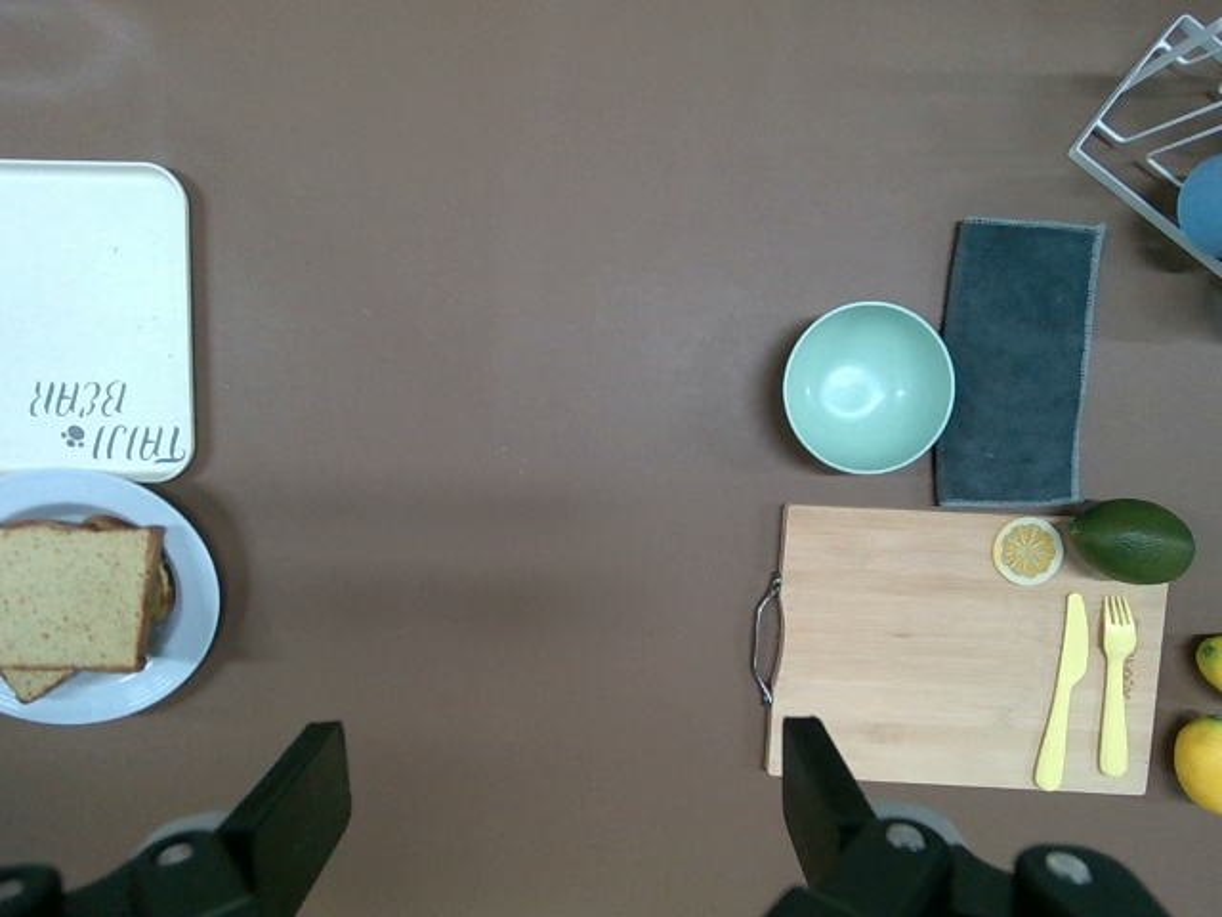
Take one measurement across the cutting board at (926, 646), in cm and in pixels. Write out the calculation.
Physical size ≈ 32.4 cm
Endpoints: (779, 637), (1158, 661)
Apparent size = √((1158 − 779)² + (661 − 637)²) = 380 px
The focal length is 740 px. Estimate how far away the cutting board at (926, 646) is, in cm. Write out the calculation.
Distance from the camera = focal length × physical size / apparent size = 740 × 32.4 / 380 = 63.1 cm
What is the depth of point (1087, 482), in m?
0.621
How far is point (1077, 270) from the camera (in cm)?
60.3
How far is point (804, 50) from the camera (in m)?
0.599
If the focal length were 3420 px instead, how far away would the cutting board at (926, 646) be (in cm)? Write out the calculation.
Distance from the camera = focal length × physical size / apparent size = 3420 × 32.4 / 380 = 291.6 cm
